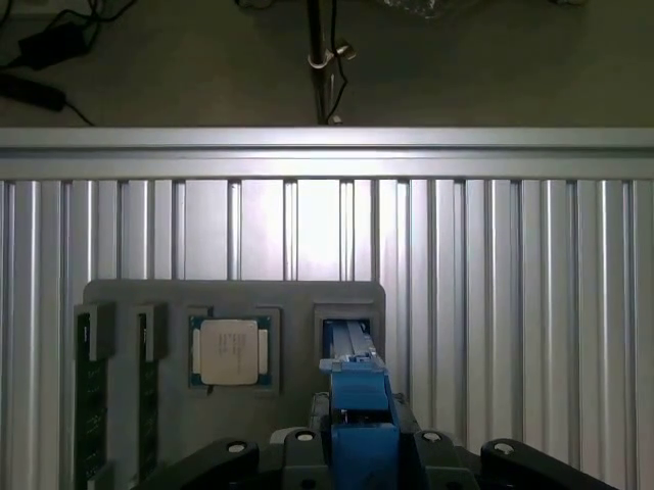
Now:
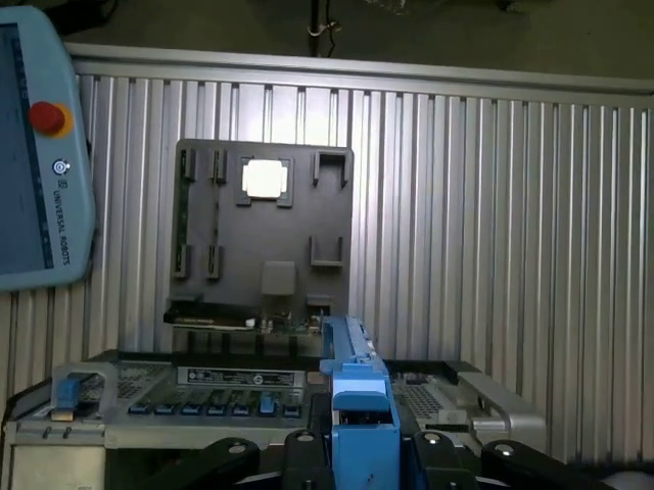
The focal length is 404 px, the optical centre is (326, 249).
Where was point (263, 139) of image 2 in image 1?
[228, 273]
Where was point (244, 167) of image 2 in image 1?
[195, 332]
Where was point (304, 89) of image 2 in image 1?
[294, 181]
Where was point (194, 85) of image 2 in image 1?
[112, 186]
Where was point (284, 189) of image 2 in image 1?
[264, 369]
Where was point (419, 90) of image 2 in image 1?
[494, 171]
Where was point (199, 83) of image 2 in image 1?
[120, 182]
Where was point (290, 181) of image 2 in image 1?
[275, 351]
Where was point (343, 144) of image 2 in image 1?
[366, 274]
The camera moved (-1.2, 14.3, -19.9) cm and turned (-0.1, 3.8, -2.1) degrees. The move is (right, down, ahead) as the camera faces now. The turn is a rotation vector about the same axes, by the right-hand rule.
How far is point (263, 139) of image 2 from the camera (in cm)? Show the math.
Same point in image 1: (228, 273)
Lens distortion: small
Corrected for the turn = (228, 273) rotated by (0.1, -3.8, 2.1) degrees = (198, 269)
Parallax in y = 269 − 139 = 130 px
Pixels from centre = 269 − 249 = 20 px
Depth = (focal length × move down − pixels from centre × move ahead) / parallax = (404 × 14.3 − 20 × (-19.9)) / 130 = (5777.2 − (-398)) / 130 = 6175.2 / 130 = 47.5 cm
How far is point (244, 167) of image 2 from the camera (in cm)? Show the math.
Same point in image 1: (195, 332)
Lens distortion: small
Corrected for the turn = (195, 332) rotated by (0.1, -3.8, 2.1) degrees = (162, 328)
Parallax in y = 328 − 167 = 161 px
Pixels from centre = 328 − 249 = 79 px
Depth = (focal length × move down − pixels from centre × move ahead) / parallax = (404 × 14.3 − 79 × (-19.9)) / 161 = (5777.2 − (-1572.1)) / 161 = 7349.3 / 161 = 45.6 cm
